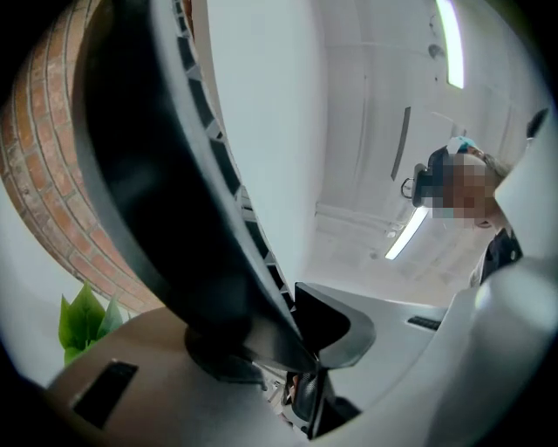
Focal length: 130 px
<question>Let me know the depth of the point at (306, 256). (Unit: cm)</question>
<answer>about 250.9 cm</answer>
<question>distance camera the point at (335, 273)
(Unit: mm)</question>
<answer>about 2888 mm</answer>
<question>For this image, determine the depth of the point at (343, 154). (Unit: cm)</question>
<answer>about 159.9 cm</answer>
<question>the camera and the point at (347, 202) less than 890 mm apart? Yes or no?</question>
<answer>no</answer>
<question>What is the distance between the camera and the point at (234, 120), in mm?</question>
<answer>about 396 mm</answer>
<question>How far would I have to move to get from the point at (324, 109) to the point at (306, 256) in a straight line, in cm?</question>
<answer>about 237.0 cm</answer>
